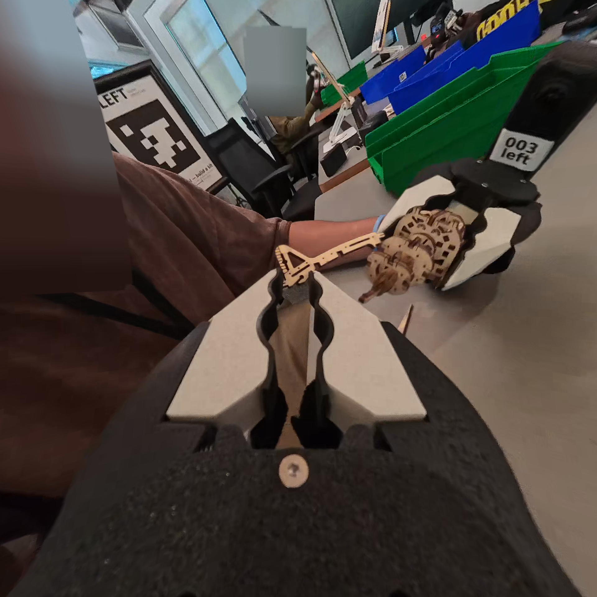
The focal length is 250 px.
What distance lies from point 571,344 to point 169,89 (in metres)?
0.895

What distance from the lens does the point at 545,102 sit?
7.19 inches

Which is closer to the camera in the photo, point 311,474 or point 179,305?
point 311,474

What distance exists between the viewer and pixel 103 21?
3219 millimetres

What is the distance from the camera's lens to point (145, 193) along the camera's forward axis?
0.343 meters

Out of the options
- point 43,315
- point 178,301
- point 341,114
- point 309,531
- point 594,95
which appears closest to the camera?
point 309,531

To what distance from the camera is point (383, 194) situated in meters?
0.573

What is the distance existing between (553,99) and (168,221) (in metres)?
0.406

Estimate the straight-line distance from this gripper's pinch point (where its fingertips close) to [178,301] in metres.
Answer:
0.258

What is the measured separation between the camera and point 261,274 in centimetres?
48.4

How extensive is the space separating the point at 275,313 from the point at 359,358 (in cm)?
4.1

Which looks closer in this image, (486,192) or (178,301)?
(486,192)

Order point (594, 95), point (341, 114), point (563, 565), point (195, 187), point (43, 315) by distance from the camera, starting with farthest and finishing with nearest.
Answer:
point (341, 114) → point (195, 187) → point (43, 315) → point (594, 95) → point (563, 565)

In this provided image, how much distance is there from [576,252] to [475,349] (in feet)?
0.478

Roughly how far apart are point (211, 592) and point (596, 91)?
0.981 ft

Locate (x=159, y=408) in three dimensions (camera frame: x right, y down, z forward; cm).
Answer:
(-3.6, 2.9, 6.5)

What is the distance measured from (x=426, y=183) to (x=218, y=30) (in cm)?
564.1

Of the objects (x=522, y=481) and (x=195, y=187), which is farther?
(x=195, y=187)

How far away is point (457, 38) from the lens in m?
0.808

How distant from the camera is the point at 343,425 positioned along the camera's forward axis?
0.072 meters

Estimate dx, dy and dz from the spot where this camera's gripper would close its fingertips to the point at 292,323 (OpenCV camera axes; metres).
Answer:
(-0.010, 0.061, 0.304)

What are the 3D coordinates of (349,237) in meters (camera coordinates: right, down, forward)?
(0.082, -0.097, 0.402)

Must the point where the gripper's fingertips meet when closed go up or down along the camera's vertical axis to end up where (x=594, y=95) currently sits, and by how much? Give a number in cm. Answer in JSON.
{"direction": "up", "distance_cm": 11.8}

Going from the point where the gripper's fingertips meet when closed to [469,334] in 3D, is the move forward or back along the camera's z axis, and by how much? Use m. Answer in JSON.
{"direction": "forward", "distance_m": 0.098}

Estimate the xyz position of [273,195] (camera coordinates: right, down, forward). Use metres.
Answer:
(-0.124, -0.506, 1.225)

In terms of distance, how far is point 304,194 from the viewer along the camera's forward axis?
1494mm

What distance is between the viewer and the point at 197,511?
1.75 inches
